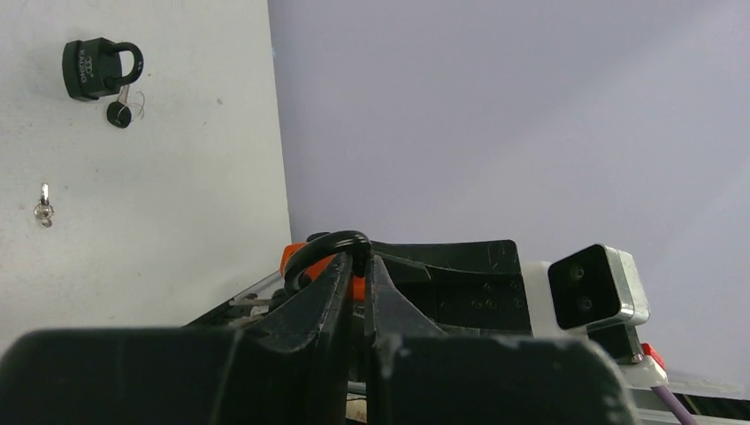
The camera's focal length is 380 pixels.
> Could you tell me the width of the black padlock?
5.5cm.
> Give the depth of the black padlock relative to the camera.
37.2cm.
> Find the distance between the small key at column 118, row 111 and the camera.
43.1cm.
> From the small key at column 118, row 111, how far is the black padlock at column 92, row 65?
6.7cm.
